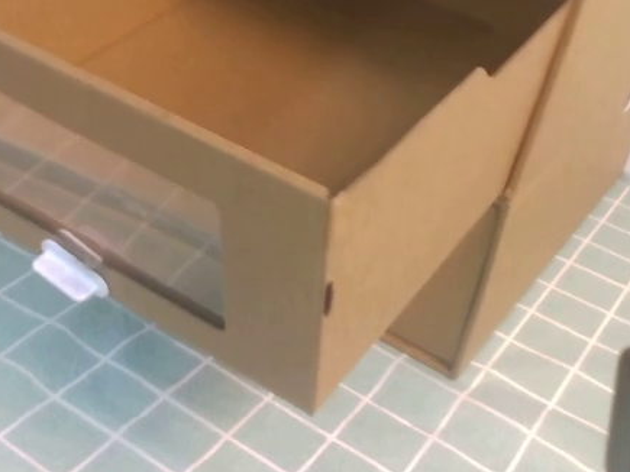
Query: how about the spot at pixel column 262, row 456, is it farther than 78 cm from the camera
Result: No.
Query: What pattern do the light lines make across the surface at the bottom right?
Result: They form a grid of squares.
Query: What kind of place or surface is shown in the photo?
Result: Things are resting on a pale blue-green surface with a tile pattern.
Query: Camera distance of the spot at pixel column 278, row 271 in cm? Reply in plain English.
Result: It's about 31.6 cm away.
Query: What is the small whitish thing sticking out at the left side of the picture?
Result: A drawer handle
